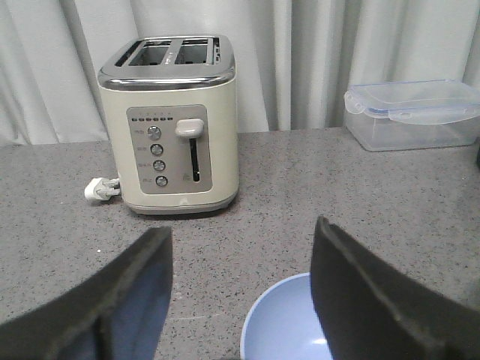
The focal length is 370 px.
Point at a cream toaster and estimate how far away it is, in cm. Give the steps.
Location: (169, 93)
Edge pixels: (107, 127), (235, 123)
Apparent span = sqrt((235 - 107)^2 + (127 - 123)^2) = 128 px
True span: about 14.1 cm
Distance from the camera = focal length * true span / apparent span = 370 * 14.1 / 128 = 40.8 cm
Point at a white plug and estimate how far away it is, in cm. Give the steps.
Location: (100, 189)
Edge pixels: (102, 178), (102, 199)
Apparent span = 199 - 178 = 21 px
True span: about 2.9 cm
Distance from the camera = focal length * true span / apparent span = 370 * 2.9 / 21 = 51.1 cm
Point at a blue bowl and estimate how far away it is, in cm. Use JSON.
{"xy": [282, 329], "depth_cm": 29.8}
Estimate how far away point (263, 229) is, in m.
0.44
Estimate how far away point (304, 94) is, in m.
0.68
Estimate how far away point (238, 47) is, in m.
0.61
